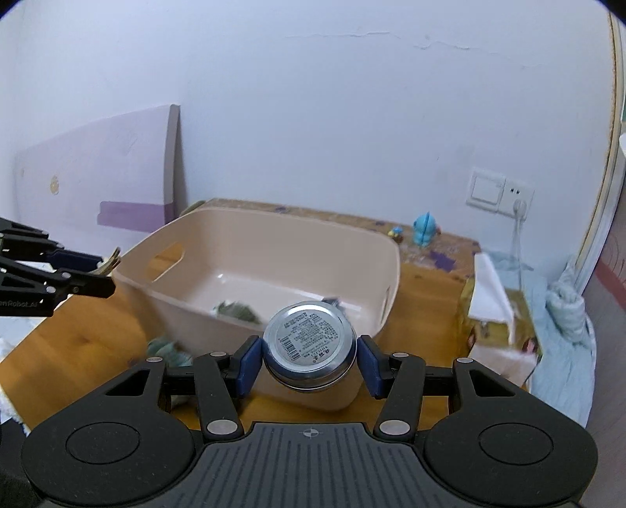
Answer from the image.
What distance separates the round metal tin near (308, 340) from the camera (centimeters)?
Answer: 12.7 centimeters.
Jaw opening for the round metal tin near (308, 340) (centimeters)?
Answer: 4.2 centimeters.
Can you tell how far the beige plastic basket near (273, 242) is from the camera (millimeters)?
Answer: 415 millimeters.
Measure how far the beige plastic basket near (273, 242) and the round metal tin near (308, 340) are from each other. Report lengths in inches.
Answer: 11.9 inches.
